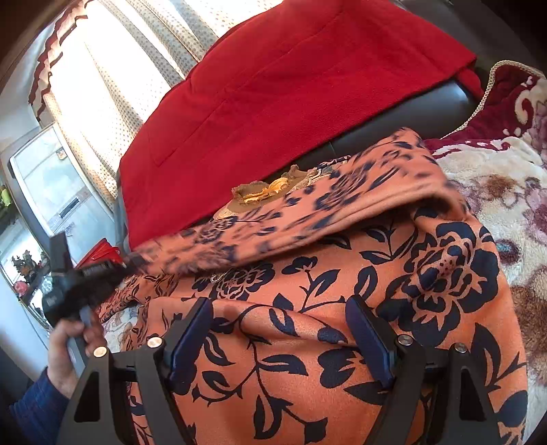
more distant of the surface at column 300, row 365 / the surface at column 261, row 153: surface at column 261, row 153
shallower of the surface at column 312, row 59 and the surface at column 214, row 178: surface at column 312, row 59
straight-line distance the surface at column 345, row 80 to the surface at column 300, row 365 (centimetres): 45.7
